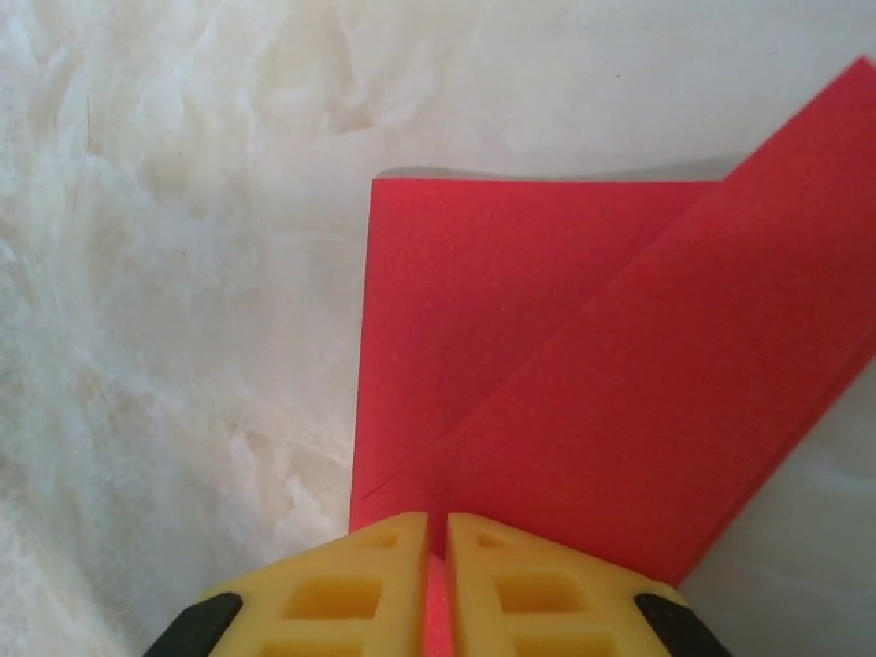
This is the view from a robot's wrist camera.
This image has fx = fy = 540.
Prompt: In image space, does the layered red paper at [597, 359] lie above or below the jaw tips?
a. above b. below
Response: a. above

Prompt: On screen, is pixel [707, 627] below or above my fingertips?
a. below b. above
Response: a. below

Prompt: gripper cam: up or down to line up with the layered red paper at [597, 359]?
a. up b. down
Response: a. up

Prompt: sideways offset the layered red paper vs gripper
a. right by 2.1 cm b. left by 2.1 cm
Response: a. right by 2.1 cm

